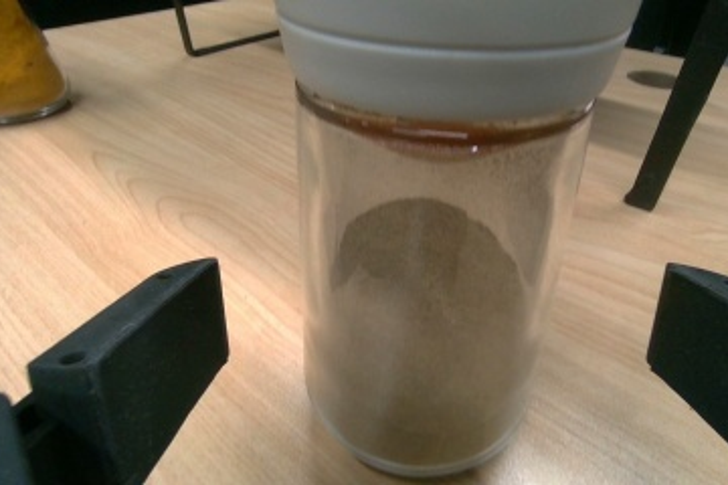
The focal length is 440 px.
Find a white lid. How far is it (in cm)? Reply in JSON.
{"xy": [427, 59], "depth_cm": 5.4}
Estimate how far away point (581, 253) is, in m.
0.185
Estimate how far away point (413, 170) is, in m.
0.066
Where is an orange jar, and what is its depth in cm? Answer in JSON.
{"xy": [17, 81], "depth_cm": 24.4}
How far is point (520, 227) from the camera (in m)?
0.075
